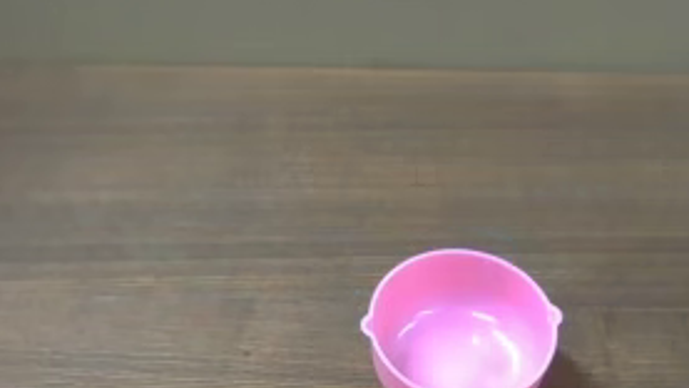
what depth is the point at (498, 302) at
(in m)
around 0.35 meters
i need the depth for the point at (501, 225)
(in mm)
around 434 millimeters
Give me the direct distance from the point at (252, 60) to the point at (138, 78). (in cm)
around 9 centimeters
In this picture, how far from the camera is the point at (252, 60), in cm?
around 64 centimeters
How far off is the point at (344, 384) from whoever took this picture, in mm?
around 340 millimeters
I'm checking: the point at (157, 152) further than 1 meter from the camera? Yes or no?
no
